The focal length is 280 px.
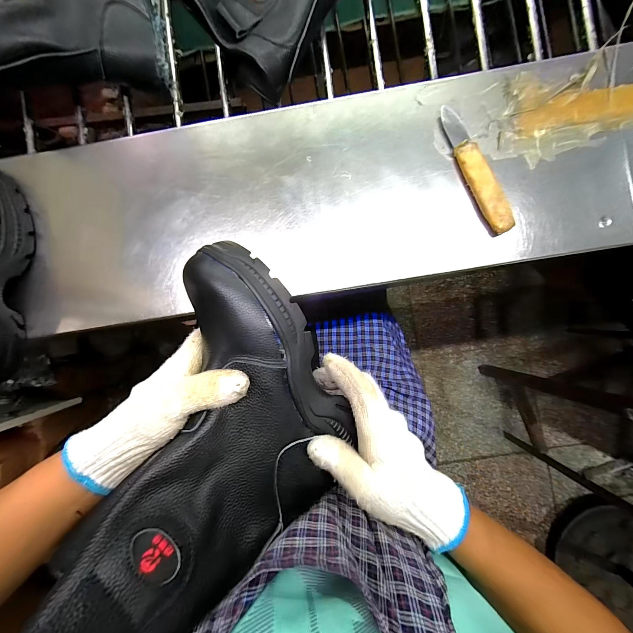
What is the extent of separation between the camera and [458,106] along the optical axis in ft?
1.09

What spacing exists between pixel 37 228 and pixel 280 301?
360mm

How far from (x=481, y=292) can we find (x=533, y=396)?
0.41 meters

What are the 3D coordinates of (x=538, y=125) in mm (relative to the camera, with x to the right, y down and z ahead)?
(264, -226, 327)

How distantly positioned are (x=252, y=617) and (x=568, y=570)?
1.39m

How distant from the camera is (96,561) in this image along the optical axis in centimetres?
16.2

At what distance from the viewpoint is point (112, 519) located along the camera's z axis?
0.18 metres

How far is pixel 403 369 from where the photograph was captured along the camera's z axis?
475mm

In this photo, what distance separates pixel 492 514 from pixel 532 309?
763mm

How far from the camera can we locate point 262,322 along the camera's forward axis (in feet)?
0.78

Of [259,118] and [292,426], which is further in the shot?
[259,118]

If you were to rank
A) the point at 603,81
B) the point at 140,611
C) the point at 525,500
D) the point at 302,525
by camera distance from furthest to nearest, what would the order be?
the point at 525,500 > the point at 603,81 > the point at 302,525 > the point at 140,611

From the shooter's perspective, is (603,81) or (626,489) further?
(626,489)

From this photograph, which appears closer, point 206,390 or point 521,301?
point 206,390

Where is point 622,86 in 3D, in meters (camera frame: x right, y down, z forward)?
(0.363, -0.272, 0.326)

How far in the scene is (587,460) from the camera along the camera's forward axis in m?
1.00

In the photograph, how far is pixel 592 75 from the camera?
0.32 m

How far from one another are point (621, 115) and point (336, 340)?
18.01 inches

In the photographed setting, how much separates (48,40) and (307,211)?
0.34 metres

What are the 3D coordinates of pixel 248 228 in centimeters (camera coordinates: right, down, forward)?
(-8.4, -11.0, 34.1)

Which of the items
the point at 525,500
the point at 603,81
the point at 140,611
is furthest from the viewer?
the point at 525,500

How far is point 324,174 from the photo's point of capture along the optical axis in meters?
0.34

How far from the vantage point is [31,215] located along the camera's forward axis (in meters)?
0.35
